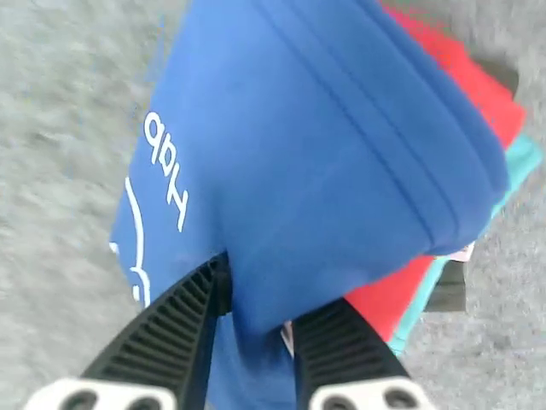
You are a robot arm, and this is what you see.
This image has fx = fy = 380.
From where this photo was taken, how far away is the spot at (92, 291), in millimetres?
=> about 251 millimetres
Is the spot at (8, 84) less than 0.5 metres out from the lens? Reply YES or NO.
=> YES
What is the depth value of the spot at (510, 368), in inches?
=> about 11.3 inches
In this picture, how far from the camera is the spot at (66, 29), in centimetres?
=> about 22.2 centimetres
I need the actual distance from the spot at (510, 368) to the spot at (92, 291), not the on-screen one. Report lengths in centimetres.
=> about 30.3 centimetres
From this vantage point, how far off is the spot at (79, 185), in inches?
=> about 9.4 inches
